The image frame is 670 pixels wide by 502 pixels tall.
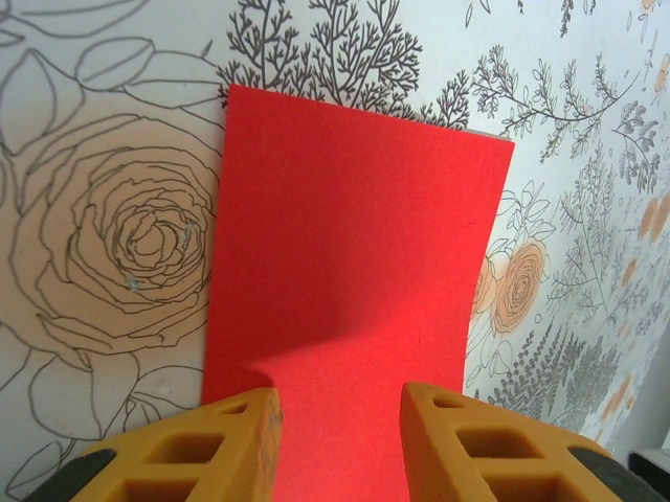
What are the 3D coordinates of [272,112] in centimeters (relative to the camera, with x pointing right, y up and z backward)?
(-1.0, 2.4, -7.2)

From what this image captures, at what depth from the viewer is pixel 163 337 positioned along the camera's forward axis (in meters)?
0.072

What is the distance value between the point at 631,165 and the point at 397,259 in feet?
0.615

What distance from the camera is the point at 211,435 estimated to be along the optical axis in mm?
70

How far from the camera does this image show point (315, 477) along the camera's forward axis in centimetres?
11.2

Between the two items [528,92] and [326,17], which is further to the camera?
[528,92]

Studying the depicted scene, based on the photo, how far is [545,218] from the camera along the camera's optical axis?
163mm

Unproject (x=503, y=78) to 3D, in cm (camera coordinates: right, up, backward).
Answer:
(4.9, 4.9, -11.5)

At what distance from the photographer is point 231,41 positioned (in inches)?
2.53

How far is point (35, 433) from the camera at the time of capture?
6.3 centimetres

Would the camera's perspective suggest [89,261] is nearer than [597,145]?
Yes

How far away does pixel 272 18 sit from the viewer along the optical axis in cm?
6.7

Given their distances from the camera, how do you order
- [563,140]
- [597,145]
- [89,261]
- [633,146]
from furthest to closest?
[633,146] → [597,145] → [563,140] → [89,261]

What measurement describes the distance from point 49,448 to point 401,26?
0.101m

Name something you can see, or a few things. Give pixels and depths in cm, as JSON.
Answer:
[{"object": "sheet", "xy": [352, 261], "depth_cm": 9.4}]

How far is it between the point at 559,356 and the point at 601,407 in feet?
0.641

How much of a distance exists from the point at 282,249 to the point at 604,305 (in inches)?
10.49

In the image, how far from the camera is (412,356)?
123mm
